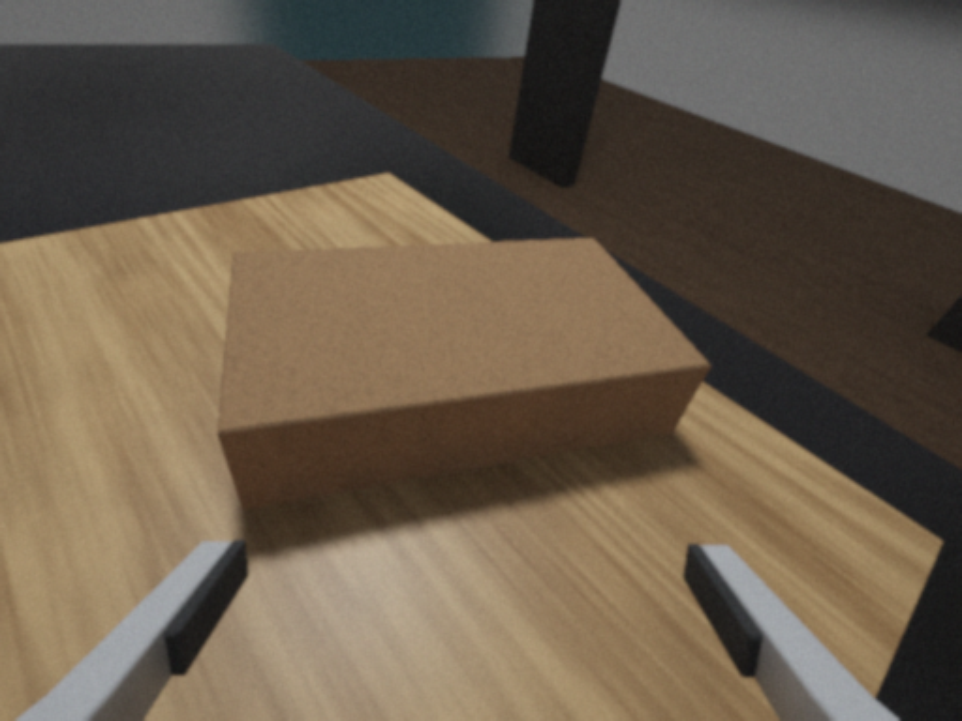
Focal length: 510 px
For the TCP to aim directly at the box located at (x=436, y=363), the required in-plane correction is 11 millimeters to the left and 21 millimeters up.
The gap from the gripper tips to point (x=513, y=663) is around 58 millimeters.
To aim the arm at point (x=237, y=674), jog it 59 millimeters to the left and 46 millimeters down.
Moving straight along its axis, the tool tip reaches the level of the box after 74 millimeters.
